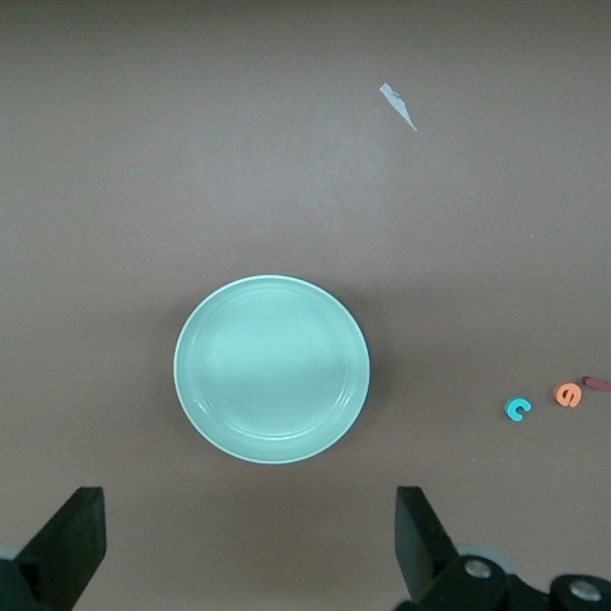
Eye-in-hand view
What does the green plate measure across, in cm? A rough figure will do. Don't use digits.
twenty centimetres
